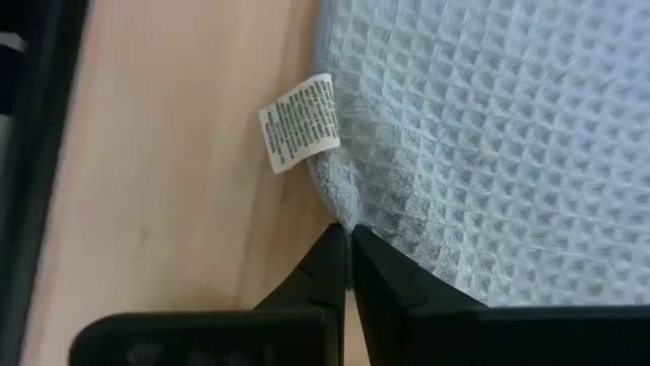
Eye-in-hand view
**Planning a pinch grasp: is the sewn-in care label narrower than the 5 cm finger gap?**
Yes

